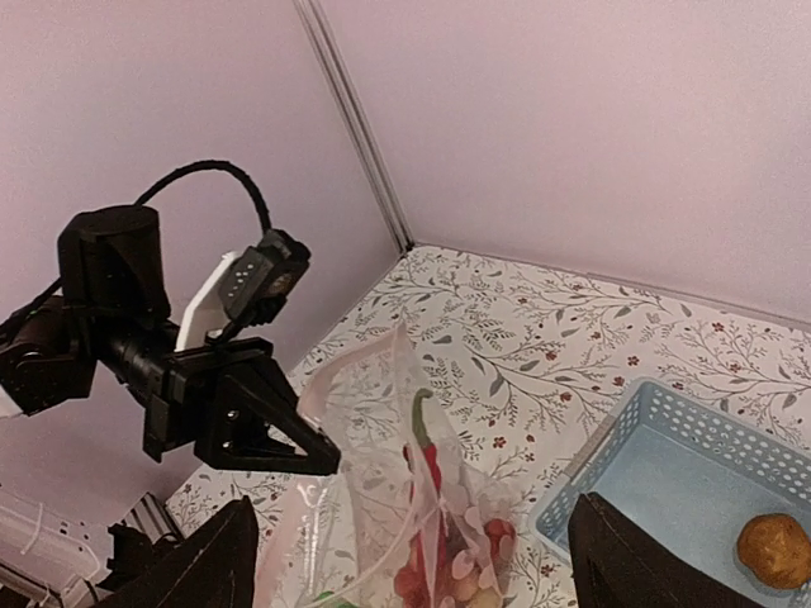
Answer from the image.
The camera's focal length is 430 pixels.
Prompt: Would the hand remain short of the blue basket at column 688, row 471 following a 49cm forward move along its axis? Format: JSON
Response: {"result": false}

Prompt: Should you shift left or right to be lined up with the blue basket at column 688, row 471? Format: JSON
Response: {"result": "right"}

